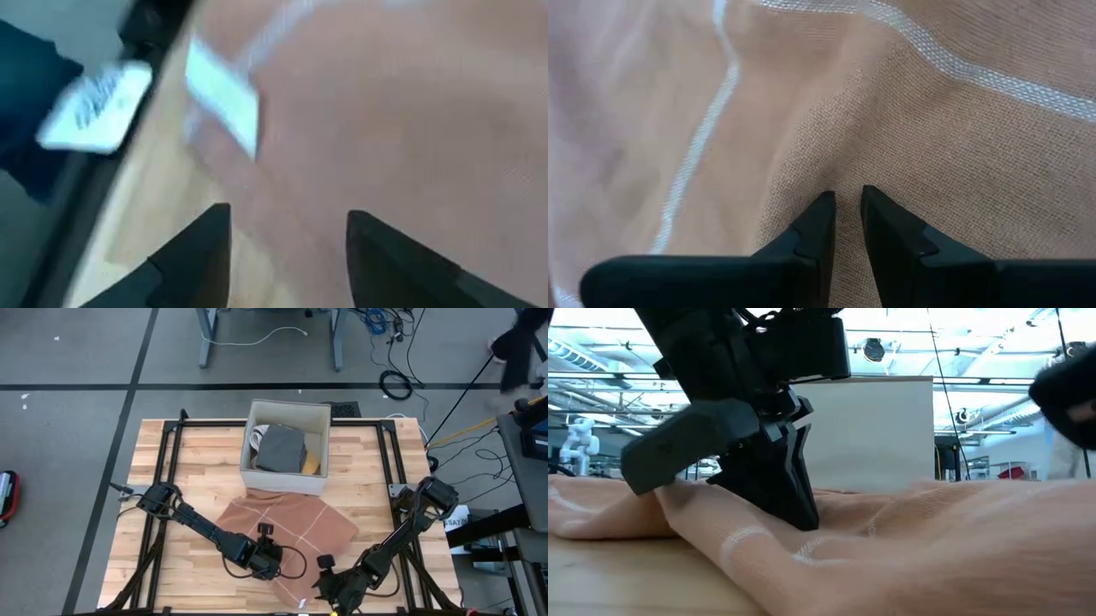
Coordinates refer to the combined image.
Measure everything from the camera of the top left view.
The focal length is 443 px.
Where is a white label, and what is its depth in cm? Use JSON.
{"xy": [219, 100], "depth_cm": 16.1}
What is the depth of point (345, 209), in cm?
14.1
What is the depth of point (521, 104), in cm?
14.4
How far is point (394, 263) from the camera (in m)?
0.077
